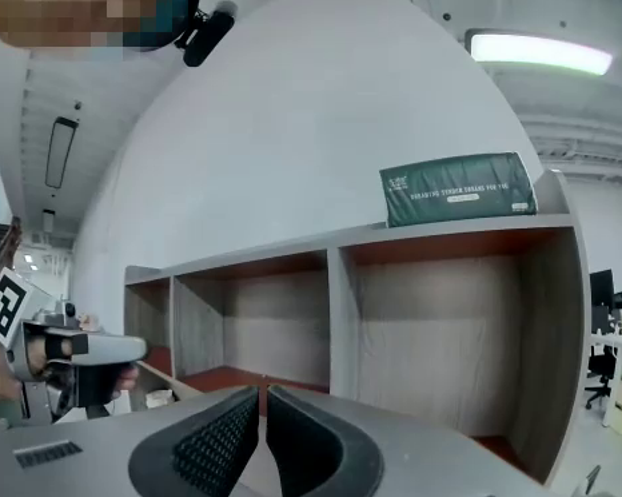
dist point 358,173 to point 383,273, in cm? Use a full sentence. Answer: The real-world distance between point 358,173 and point 383,273 is approximately 18 cm.
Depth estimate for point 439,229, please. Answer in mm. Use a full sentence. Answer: Point 439,229 lies at roughly 175 mm from the camera.
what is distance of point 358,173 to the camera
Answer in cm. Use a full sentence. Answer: The z-distance from the camera to point 358,173 is 36 cm.
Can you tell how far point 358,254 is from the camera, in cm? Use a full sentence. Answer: In this image, the depth of point 358,254 is roughly 24 cm.
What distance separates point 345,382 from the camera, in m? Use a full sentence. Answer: Point 345,382 lies at roughly 0.19 m from the camera.
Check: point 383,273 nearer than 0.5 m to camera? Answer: Yes
